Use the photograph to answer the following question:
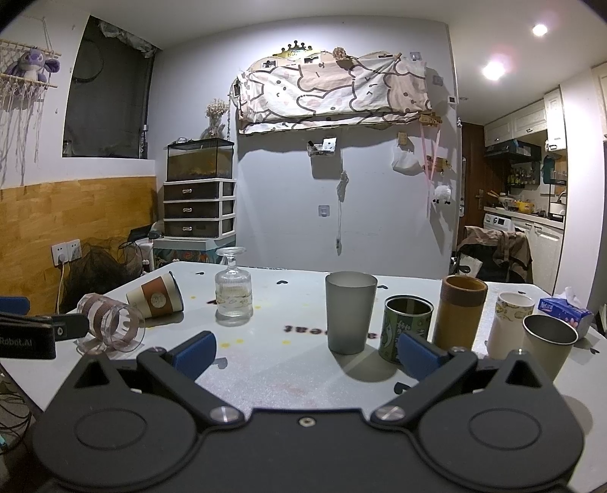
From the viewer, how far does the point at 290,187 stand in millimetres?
1367

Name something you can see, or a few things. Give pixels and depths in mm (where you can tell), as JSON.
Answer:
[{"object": "tan cylinder", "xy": [461, 313], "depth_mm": 345}, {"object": "grey frosted cup", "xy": [351, 313], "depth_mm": 385}, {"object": "white printed cup", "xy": [510, 326], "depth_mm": 325}, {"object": "tissue pack", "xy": [565, 308]}, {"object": "green tin", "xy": [406, 328]}, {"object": "metal cup", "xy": [548, 347]}]

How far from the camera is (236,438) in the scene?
0.048 metres

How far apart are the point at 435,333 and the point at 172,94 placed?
1786 millimetres

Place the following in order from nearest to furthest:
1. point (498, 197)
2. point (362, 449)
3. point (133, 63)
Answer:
point (362, 449) < point (133, 63) < point (498, 197)

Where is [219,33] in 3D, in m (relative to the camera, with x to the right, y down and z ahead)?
(-0.535, -1.361, 1.190)

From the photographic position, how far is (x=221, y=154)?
4.084ft

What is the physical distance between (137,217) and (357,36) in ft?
5.048

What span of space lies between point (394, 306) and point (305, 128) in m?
1.101

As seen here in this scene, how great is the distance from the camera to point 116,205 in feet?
3.883

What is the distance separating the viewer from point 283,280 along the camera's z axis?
0.745 m

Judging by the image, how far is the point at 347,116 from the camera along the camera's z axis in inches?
46.84

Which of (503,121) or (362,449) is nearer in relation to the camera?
(362,449)

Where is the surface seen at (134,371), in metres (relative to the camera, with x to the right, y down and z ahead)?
(-0.058, 0.036, 0.075)

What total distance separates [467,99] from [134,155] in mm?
2790

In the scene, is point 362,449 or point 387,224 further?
point 387,224

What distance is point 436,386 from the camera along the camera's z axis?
0.215ft

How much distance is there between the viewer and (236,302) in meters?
0.521
